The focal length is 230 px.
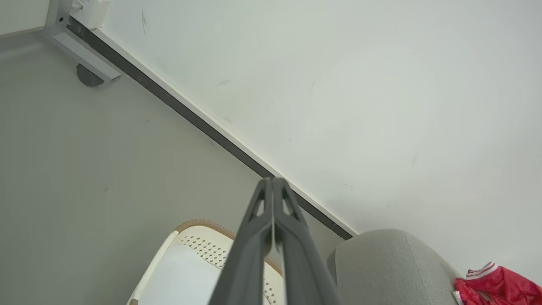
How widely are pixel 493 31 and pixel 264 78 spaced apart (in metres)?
0.581

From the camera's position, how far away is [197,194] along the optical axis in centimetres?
64.5

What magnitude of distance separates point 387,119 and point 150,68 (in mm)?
743

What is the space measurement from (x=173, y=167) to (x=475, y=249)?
1261mm

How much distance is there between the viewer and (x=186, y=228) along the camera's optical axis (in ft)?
1.297

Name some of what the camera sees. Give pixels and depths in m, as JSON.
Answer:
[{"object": "basket", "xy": [199, 233], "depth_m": 0.441}]

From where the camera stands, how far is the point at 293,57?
65.4 centimetres

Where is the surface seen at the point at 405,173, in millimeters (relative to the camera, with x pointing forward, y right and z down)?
(804, 468, 73)

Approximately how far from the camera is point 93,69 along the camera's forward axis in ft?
1.867

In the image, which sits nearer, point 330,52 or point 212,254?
point 212,254

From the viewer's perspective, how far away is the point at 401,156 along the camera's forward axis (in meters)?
0.770

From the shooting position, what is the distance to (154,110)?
2.354ft

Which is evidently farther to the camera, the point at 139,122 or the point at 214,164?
the point at 214,164

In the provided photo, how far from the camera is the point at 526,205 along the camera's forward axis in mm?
801

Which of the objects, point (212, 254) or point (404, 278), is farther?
point (404, 278)

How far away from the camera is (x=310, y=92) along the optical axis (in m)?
0.698

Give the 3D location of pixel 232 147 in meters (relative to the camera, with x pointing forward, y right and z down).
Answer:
(0.833, -0.137, -0.016)

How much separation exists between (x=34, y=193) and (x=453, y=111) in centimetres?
101.9
